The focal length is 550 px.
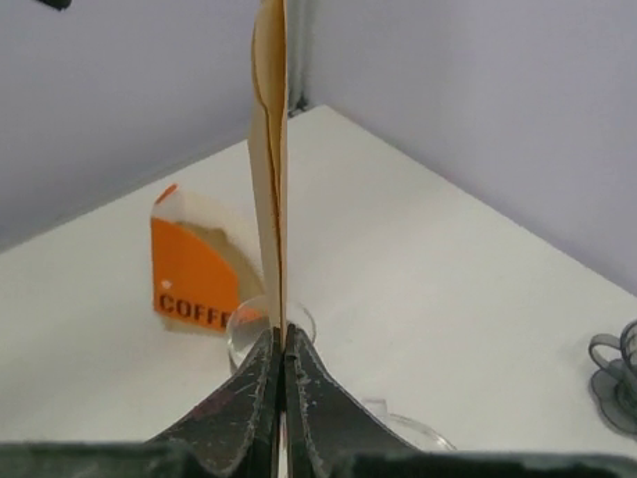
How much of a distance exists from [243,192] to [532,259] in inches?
15.60

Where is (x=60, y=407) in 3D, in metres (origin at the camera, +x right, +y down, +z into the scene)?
(-0.252, 0.164, 0.512)

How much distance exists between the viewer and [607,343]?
2.069 ft

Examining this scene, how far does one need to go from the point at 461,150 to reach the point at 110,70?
0.491 metres

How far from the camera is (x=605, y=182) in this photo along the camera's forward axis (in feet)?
2.150

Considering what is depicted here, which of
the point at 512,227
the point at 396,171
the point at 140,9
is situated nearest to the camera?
the point at 140,9

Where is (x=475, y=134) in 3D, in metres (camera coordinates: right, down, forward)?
(0.214, -0.143, 0.758)

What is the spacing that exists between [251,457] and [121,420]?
0.500 metres

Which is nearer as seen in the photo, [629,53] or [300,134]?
[629,53]

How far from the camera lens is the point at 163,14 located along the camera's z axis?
72.2cm

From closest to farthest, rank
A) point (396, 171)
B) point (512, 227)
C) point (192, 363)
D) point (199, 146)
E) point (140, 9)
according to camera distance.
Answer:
point (192, 363) < point (140, 9) < point (512, 227) < point (396, 171) < point (199, 146)

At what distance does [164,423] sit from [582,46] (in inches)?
23.29

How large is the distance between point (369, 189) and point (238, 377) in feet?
2.293

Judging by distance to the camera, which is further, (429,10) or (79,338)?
(429,10)

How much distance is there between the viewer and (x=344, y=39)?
851mm

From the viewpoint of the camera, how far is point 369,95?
0.866 metres

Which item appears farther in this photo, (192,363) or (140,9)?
(140,9)

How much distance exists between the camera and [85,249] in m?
0.663

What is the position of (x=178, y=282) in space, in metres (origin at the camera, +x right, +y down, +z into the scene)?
(-0.145, 0.045, 0.555)

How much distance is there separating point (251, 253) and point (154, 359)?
0.498 ft

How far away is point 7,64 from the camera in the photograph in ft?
2.013

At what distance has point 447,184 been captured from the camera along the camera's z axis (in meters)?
0.811

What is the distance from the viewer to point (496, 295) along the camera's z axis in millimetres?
664
